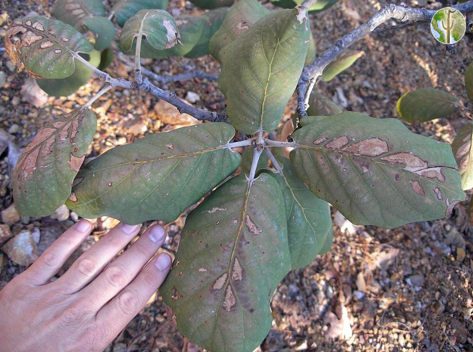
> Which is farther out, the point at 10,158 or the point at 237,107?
I'd go with the point at 10,158.
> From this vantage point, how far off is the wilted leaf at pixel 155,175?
It's 34.6 cm away.
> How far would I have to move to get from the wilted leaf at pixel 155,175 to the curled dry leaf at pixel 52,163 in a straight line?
My estimate is 7.2 cm.
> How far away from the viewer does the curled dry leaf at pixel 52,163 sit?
Looks like 34.4 cm.
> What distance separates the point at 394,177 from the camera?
33.6 cm, roughly.
